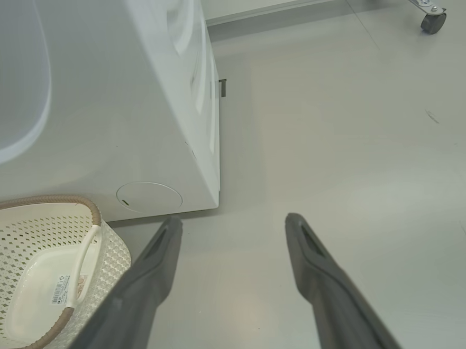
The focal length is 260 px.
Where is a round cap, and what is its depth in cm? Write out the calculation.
Position in the image: (149, 197)
Endpoints: (117, 192), (181, 204)
Size in the image = sqrt((181 - 117)**2 + (204 - 192)**2) = 65 px
Actual size ~ 10.9 cm
Depth = focal length * actual size / size in the image = 260 * 10.9 / 65 = 43.6 cm
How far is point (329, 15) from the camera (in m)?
0.808
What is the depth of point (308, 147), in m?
0.559
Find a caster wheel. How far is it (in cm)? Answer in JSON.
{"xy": [430, 20], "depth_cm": 66.8}
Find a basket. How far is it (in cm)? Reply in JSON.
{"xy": [28, 200], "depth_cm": 42.0}
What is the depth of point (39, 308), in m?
0.461
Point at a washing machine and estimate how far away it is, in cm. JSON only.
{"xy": [151, 105], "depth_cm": 28.7}
